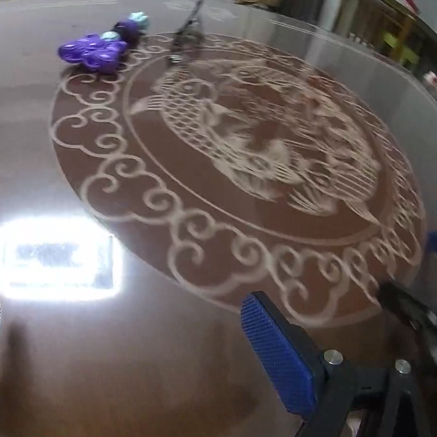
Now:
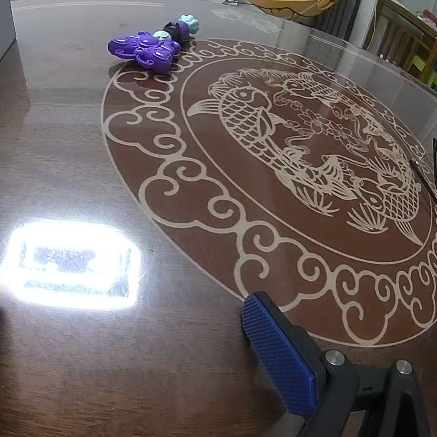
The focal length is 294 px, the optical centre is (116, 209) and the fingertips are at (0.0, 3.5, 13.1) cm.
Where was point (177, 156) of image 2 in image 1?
[117, 154]
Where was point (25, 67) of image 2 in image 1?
out of view
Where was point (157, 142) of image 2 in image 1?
[99, 142]
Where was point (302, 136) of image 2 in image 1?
[247, 124]
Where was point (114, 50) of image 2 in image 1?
[63, 55]
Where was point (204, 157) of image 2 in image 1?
[143, 153]
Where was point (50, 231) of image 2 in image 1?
[4, 232]
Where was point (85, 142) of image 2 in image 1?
[35, 146]
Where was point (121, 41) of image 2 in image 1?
[70, 46]
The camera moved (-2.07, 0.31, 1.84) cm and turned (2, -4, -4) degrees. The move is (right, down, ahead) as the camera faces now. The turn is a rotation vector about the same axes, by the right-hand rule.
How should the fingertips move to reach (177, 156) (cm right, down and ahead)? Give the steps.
In image 1: (117, 154)
Lens distortion: small
With the camera's turn undone = (117, 154) rotated by (-2, 4, 4) degrees = (141, 165)
Parallax in x = 141 - 177 = -36 px
Pixels from centre = 141 - 116 = 25 px
Depth = (focal length * move right - pixels from centre * move ahead) / parallax = (294 * (-2.07) - 25 * 1.84) / (-36) = (-608.58 - 46) / (-36) = -654.58 / (-36) = 18.2 cm
Right of the camera = (x - centre x) * depth / focal length = (177 - 116) * 18.2 / 294 = 3.8 cm
Down from the camera = (y - centre y) * depth / focal length = (156 - 209) * 18.2 / 294 = -3.3 cm
From the fingertips = (right, down, depth) - fingertips = (3.8, -3.3, 18.2) - (0.0, 3.5, 13.1) = (3.8, -6.8, 5.1) cm
Is that point where the fingertips would close? no
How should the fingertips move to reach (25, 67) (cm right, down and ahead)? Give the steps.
In image 1: out of view, so can't triangulate
Estimated depth ~ 24.8 cm
Right of the camera ~ -8.8 cm
Down from the camera ~ -13.5 cm
From the fingertips = (right, down, depth) - fingertips = (-8.8, -13.5, 24.8) - (0.0, 3.5, 13.1) = (-8.8, -17.0, 11.7) cm
Is that point where the fingertips would close? no
